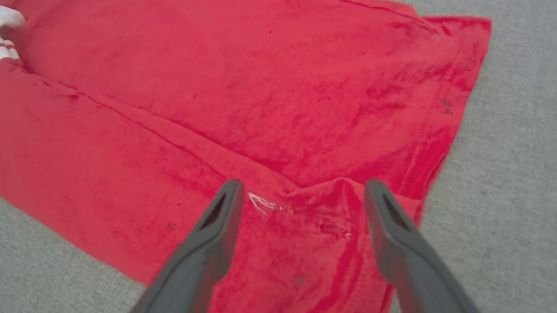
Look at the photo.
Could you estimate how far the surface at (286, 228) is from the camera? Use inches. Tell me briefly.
6.2 in or so.

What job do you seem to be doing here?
Handling or folding cloth

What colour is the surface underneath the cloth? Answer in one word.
Grey

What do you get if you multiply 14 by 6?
84

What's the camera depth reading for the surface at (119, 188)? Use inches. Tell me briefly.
Depth: 7.1 in.

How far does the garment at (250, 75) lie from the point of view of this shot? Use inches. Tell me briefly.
The garment at (250, 75) sits about 8.1 in away.

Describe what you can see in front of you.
A large piece of red fabric, possibly a garment, lies with some folds and creases on a grey surface. My two dark gripper fingers reach in from the bottom of the view, and something white is partly visible at the top left.

